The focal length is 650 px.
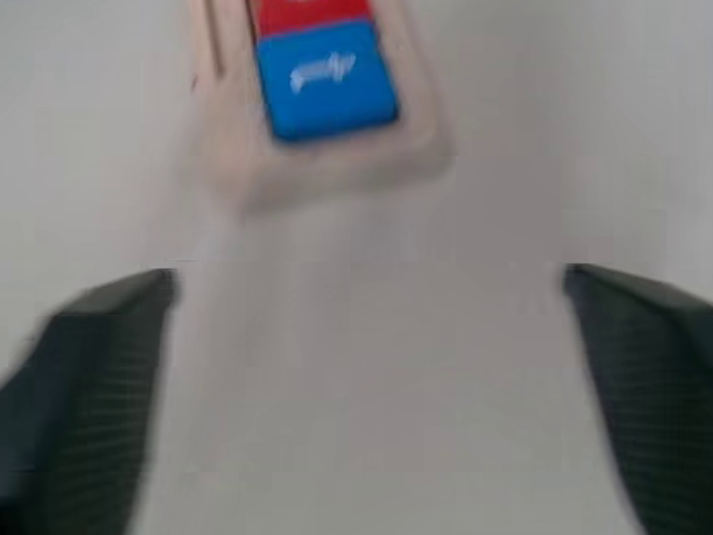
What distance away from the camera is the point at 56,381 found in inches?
2.51

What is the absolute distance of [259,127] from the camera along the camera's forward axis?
167 mm

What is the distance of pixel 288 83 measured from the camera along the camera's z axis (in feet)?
0.553

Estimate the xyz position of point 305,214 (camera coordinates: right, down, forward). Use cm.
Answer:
(-1.3, -1.3, 16.0)

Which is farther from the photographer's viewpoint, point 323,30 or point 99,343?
point 323,30

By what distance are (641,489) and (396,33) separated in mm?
135

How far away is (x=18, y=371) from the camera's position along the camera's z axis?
2.67 inches

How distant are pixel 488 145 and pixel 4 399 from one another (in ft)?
0.420

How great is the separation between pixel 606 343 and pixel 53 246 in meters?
0.131

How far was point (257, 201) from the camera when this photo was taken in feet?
0.527

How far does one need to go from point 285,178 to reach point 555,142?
6.8 cm

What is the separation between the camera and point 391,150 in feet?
0.537

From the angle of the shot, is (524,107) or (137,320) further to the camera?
(524,107)

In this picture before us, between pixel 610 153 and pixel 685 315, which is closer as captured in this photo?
pixel 685 315

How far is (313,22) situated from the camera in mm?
177

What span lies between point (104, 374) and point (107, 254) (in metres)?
0.095

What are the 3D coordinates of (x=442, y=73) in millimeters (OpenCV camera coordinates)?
(23, -52, 170)

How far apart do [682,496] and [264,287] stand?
0.101 m

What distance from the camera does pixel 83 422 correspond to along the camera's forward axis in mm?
64

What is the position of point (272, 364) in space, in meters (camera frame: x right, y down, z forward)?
(-0.018, 0.021, 0.142)

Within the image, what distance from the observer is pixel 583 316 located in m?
0.099
